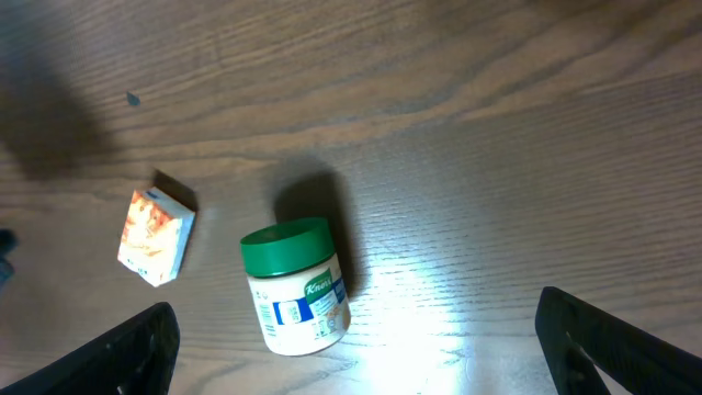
camera range to the point at column 105, row 269 (mm): 366
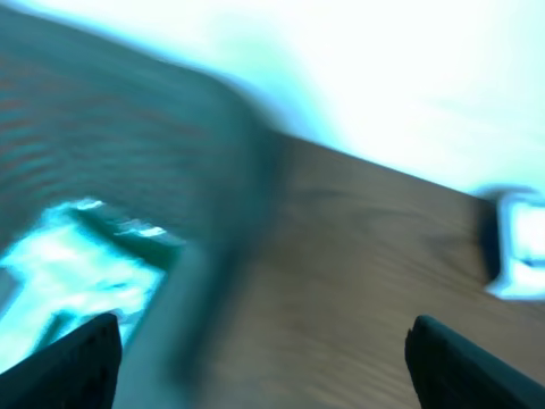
camera range to the point at column 338, row 294 (mm): 481
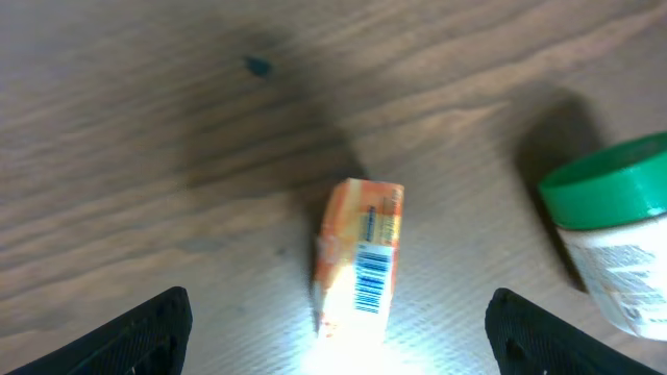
camera range to the point at column 470, row 63 (mm): 207
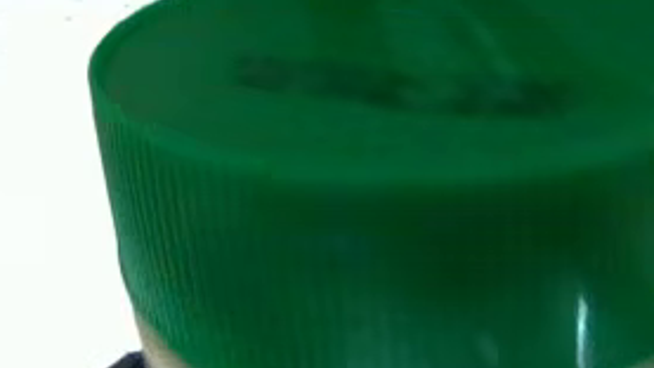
camera range to the point at column 12, row 133 (mm): 122
